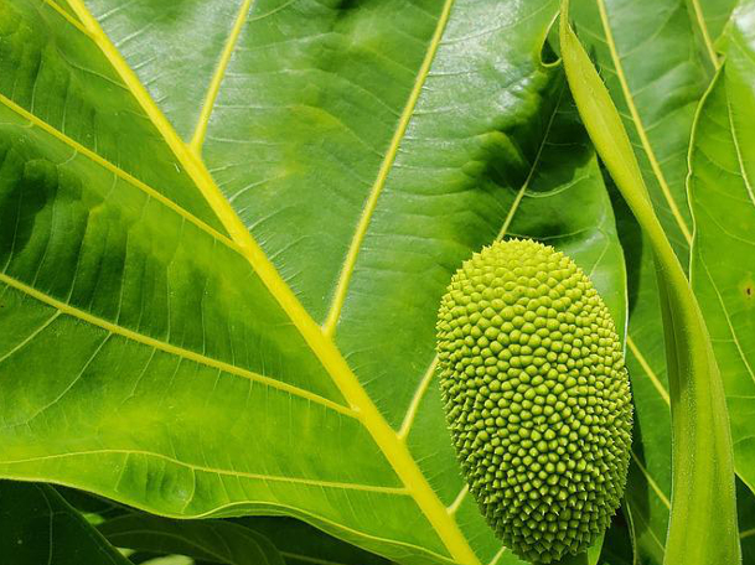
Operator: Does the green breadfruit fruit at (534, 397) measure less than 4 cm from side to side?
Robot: No.
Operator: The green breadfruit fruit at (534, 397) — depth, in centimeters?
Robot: It's roughly 45.6 cm from the lens.
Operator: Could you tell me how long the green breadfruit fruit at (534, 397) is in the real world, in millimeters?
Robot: That's around 90 mm.
